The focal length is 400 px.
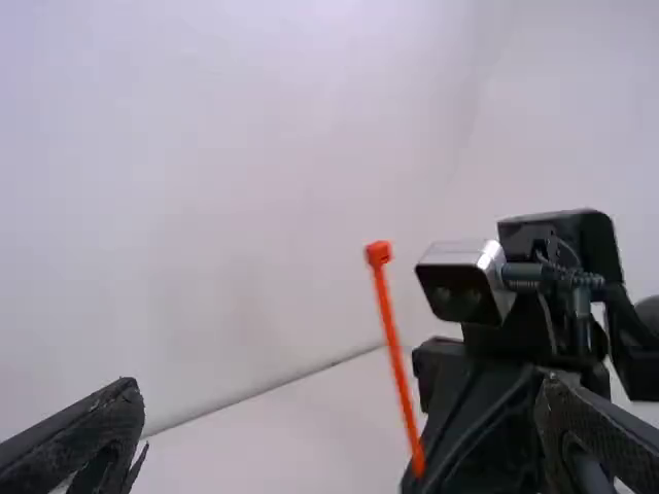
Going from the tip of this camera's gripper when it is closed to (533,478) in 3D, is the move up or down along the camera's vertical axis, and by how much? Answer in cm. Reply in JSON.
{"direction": "down", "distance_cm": 6.8}

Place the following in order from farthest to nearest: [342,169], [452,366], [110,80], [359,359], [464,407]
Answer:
[359,359] → [342,169] → [110,80] → [452,366] → [464,407]

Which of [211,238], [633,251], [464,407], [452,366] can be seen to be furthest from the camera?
[633,251]

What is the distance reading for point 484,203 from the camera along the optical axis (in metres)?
0.966

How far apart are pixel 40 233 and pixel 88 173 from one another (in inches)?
3.07

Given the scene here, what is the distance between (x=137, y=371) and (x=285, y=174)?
35.7 centimetres

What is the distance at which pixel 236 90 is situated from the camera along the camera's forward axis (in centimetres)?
50.2

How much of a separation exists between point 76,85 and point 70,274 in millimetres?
204

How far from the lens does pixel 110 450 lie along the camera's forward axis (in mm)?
82

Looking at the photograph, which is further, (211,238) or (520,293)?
(211,238)

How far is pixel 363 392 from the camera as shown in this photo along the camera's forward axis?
880 millimetres

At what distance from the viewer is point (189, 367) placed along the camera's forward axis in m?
0.636

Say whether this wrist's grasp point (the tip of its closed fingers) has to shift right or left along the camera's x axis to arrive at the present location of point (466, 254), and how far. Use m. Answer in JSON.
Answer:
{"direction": "right", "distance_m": 0.059}

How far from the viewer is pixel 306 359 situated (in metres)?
0.864

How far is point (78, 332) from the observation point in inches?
19.08

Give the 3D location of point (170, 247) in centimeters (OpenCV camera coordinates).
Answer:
(-22.1, -0.4, 52.8)

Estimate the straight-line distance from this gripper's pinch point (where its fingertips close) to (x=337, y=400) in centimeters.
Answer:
77.9

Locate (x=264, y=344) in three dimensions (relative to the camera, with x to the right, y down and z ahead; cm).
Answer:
(-13.8, 17.3, 74.6)

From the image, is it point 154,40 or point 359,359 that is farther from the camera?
point 359,359

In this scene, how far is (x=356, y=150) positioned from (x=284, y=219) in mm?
185

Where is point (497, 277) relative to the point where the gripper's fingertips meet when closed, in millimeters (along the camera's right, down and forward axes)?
(72, -22, 89)

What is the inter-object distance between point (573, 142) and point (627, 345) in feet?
2.416

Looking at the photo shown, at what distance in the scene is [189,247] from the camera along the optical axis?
55.0 centimetres

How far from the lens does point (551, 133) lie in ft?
2.832

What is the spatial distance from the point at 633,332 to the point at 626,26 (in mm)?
815

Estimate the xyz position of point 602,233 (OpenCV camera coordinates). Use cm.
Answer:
(15.9, -1.1, 24.0)
